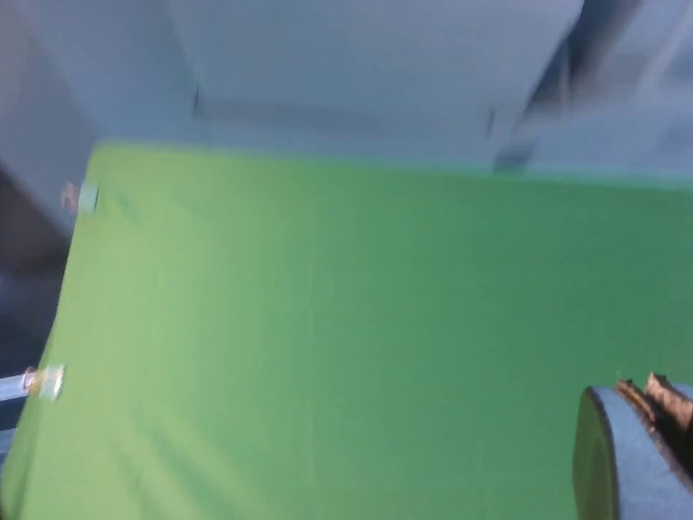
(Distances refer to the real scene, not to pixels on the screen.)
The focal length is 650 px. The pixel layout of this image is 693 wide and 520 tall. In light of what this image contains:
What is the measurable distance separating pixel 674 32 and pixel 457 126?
1.08 meters

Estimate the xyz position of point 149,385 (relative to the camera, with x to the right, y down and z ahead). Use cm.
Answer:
(-22.0, 14.0, 74.6)

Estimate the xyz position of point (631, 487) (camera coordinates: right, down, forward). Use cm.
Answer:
(3.7, 3.0, 8.3)

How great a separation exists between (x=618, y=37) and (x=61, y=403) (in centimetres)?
217.9

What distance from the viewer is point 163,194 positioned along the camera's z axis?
0.86 m

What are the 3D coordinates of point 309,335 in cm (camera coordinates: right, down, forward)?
(-4.4, 8.9, 77.2)

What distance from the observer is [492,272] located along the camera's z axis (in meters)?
0.81

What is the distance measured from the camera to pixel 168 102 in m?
3.15

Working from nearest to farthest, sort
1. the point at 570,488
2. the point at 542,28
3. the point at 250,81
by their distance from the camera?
the point at 570,488
the point at 542,28
the point at 250,81

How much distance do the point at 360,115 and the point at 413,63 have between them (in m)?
0.51

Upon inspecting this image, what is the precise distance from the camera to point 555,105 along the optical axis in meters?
2.73

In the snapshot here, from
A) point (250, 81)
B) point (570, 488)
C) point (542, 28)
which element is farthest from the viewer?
point (250, 81)

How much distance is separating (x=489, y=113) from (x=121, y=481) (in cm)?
252.8

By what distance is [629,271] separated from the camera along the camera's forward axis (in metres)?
0.81

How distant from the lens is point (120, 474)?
703mm

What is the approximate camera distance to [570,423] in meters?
0.73

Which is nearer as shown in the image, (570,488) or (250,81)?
(570,488)

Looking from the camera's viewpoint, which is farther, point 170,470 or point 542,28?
point 542,28

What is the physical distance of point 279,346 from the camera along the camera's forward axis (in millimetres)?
766

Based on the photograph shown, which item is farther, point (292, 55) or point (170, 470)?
point (292, 55)

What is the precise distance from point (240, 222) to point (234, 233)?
0.02 meters

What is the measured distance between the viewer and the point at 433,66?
2.69 meters

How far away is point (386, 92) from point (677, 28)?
1.22 metres
